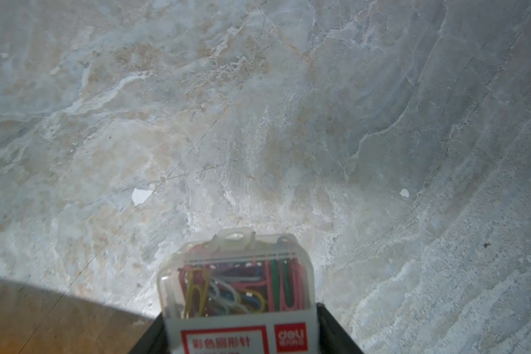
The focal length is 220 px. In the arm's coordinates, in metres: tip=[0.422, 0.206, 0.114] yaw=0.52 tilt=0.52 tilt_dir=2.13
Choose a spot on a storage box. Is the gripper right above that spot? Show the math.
Storage box: at (227, 346)
Where the gripper would land: (241, 317)
Error right in the picture ≈ -0.004 m
Error up in the picture ≈ 0.000 m
Picture right, in the arm's axes = (cos(yaw), sin(yaw)) = (cos(0.52), sin(0.52)) = (0.868, 0.497)
Picture up, in the arm's axes = (-sin(yaw), cos(yaw)) = (-0.497, 0.868)
Move = error right × picture right + error up × picture up = -0.004 × (0.868, 0.497) + 0.000 × (-0.497, 0.868) = (-0.003, -0.002) m
Target = tip + move = (0.422, 0.206) + (-0.003, -0.002) = (0.419, 0.204) m
Length of the move = √((-0.003)² + (-0.002)²) = 0.004 m
Lined up (within 0.02 m)? 0.004 < 0.02, so yes
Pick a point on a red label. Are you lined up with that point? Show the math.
Red label: at (290, 334)
Where the gripper would land: (241, 317)
Error right in the picture ≈ 0.016 m
Error up in the picture ≈ 0.004 m
Picture right, in the arm's axes = (cos(yaw), sin(yaw)) = (cos(0.52), sin(0.52)) = (0.868, 0.497)
Picture up, in the arm's axes = (-sin(yaw), cos(yaw)) = (-0.497, 0.868)
Move = error right × picture right + error up × picture up = 0.016 × (0.868, 0.497) + 0.004 × (-0.497, 0.868) = (0.012, 0.011) m
Target = tip + move = (0.422, 0.206) + (0.012, 0.011) = (0.434, 0.217) m
Length of the move = √(0.012² + 0.011²) = 0.016 m
Lined up (within 0.02 m)? 0.016 < 0.02, so yes
